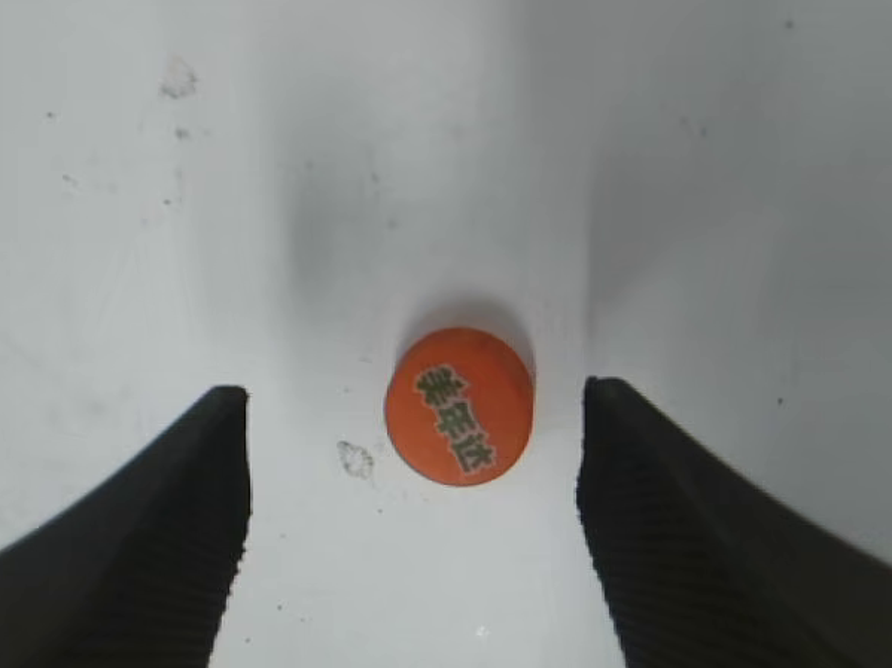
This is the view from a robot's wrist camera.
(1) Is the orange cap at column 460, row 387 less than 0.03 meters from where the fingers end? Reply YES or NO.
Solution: YES
